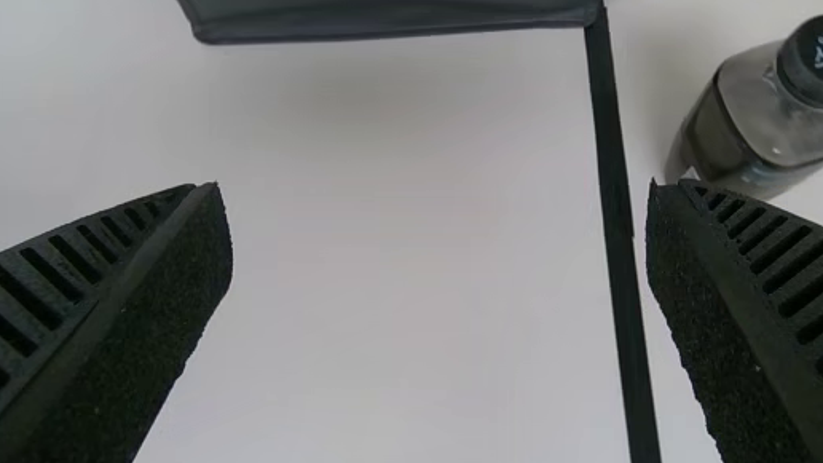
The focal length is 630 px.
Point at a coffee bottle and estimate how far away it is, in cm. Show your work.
Location: (777, 109)
Edges: (742, 53), (812, 171)
Span in the image = √((812 − 742)² + (171 − 53)²) = 137 px
Real span ≈ 6.7 cm
Distance from the camera = focal length × real span ÷ span in the image = 630 × 6.7 ÷ 137 = 30.8 cm
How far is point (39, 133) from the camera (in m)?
0.431
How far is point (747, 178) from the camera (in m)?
0.325
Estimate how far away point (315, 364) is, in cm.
37.5
